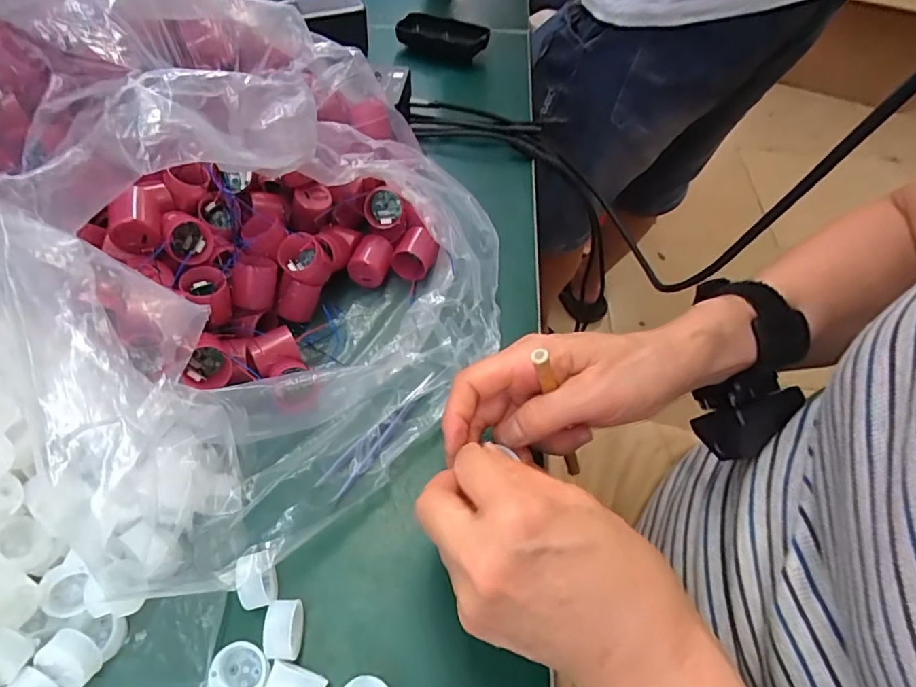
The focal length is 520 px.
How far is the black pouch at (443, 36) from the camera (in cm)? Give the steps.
Endpoints: (395, 29), (486, 48)
True span ≈ 10.9 cm
Span in pixels = √((486 − 395)² + (48 − 29)²) = 93 px
Distance = focal length × true span ÷ span in pixels = 520 × 10.9 ÷ 93 = 60.9 cm
